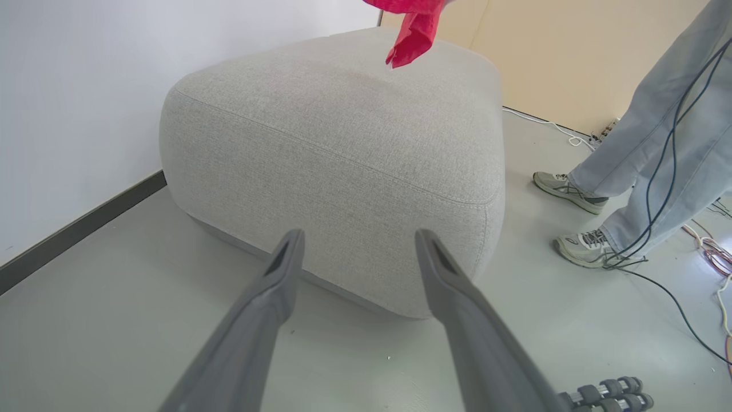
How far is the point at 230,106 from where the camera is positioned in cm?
37.7

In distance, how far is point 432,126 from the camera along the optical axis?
397mm

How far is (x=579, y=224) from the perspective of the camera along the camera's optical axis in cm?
94.2

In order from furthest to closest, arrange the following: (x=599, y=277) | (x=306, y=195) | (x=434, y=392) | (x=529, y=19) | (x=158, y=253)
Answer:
1. (x=529, y=19)
2. (x=599, y=277)
3. (x=158, y=253)
4. (x=434, y=392)
5. (x=306, y=195)

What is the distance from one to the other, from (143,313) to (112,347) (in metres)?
0.062

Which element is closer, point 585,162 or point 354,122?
point 354,122

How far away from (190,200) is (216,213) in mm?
55

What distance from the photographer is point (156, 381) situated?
1.296 ft

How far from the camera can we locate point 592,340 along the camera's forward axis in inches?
23.61

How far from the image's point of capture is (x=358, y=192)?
1.138ft

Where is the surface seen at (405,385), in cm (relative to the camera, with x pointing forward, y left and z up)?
(46.1, -6.8, -31.1)

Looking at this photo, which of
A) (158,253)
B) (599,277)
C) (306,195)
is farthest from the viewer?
(599,277)

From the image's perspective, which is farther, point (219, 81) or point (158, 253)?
point (158, 253)

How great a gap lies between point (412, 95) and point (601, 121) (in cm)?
176.7

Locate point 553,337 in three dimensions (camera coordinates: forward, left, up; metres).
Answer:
(0.589, -0.410, -0.299)

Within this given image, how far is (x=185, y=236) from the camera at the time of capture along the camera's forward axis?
0.596m

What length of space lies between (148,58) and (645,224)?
1.207 metres

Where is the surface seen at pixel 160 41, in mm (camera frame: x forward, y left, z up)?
(537, 411, 319)

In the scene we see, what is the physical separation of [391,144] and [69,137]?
1.843ft

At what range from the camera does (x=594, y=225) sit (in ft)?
3.108

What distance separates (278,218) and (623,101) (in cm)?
201.6

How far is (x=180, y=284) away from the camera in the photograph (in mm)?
515

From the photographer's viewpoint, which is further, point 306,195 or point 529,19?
point 529,19
